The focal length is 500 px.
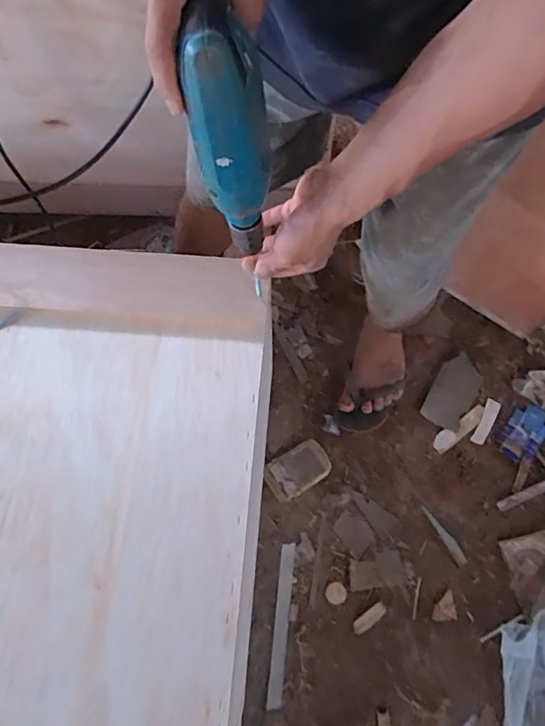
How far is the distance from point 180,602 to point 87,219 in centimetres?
91.6

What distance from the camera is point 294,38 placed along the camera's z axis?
433 mm

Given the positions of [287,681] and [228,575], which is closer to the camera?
[228,575]

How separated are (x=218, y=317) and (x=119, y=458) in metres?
0.19

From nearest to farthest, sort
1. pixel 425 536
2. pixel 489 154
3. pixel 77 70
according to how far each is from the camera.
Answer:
1. pixel 489 154
2. pixel 77 70
3. pixel 425 536

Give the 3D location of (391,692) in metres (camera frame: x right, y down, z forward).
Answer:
(0.200, 0.555, 0.849)

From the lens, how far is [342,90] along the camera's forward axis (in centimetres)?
47.7

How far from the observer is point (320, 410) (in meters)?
1.00

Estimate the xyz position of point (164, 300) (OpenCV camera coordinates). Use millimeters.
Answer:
(-129, -75, 602)

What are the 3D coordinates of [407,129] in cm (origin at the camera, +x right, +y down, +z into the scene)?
(10.1, -17.5, 37.7)

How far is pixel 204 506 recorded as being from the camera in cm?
53.0

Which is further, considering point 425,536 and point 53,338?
point 425,536

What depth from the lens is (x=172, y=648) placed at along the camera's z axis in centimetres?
48.2

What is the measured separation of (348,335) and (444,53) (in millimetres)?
727

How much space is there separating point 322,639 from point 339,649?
33mm

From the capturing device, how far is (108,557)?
514mm

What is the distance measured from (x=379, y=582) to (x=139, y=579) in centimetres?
54.4

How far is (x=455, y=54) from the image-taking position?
33.9 cm

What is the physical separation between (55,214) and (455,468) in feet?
3.32

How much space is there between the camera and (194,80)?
0.33 m

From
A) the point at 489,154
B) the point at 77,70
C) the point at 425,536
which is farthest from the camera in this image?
the point at 425,536

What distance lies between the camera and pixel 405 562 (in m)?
0.92
